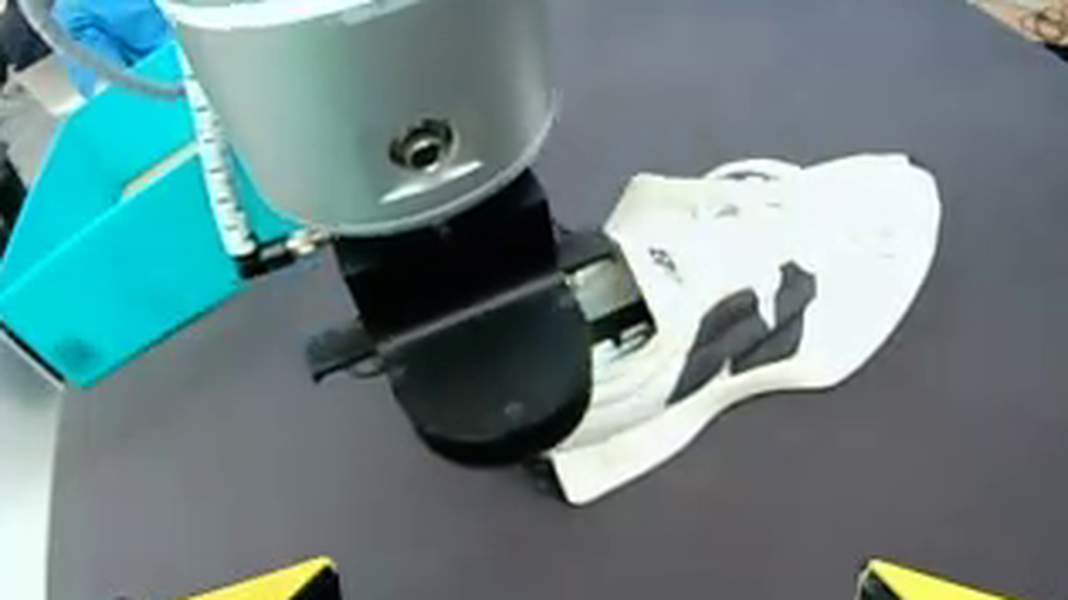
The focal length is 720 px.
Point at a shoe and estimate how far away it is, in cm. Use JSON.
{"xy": [771, 269], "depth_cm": 34.7}
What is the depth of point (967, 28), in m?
0.553
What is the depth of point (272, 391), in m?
0.501
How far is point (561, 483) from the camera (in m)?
0.397
